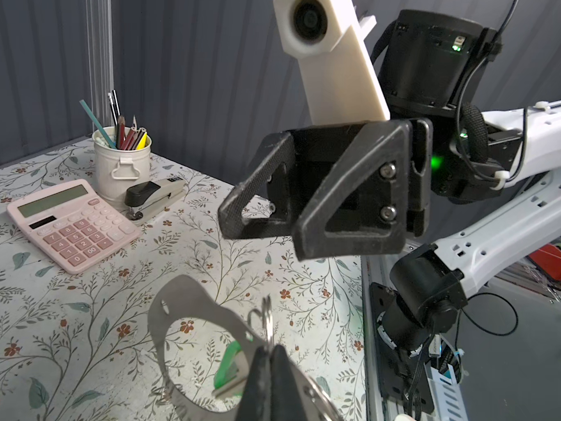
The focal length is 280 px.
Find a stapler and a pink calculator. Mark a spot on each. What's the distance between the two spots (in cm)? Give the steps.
Stapler: pixel (149, 196), depth ≈ 49.2 cm
Pink calculator: pixel (70, 223), depth ≈ 42.6 cm
Difference in the image plane ≈ 10.3 cm
Depth difference = 49.2 − 42.6 = 6.6 cm
Straight-line distance = √(difference in the image plane² + depth difference²) = √(10.3² + 6.6²) = 12.2 cm
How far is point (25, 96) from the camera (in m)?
0.552
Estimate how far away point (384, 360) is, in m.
0.397
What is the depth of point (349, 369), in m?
0.382
